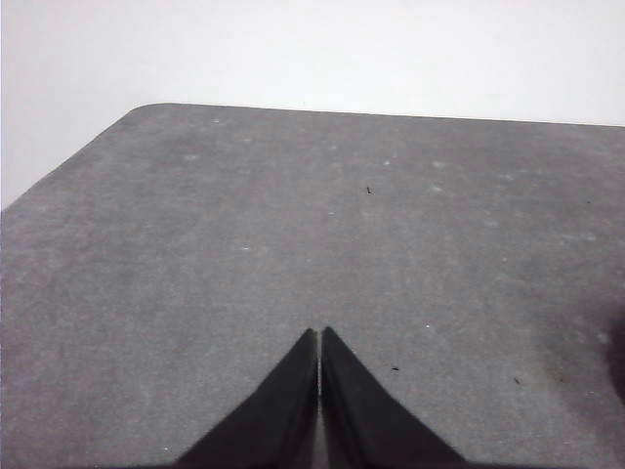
The distance from the camera to the bare grey table at x=294, y=216 is 42.8 centimeters.
Straight-line distance, point x=182, y=19 to the bare grey table at x=294, y=216: 39.9 centimeters.
Of point x=458, y=401 and point x=60, y=120, nearest the camera position is point x=458, y=401.
In this image, the depth of point x=469, y=165 is roughly 55.6 centimeters.
Point x=157, y=430 is at a depth of 23.1 centimeters.
In the depth comparison of point x=161, y=423 and point x=473, y=188, the closer one is point x=161, y=423.
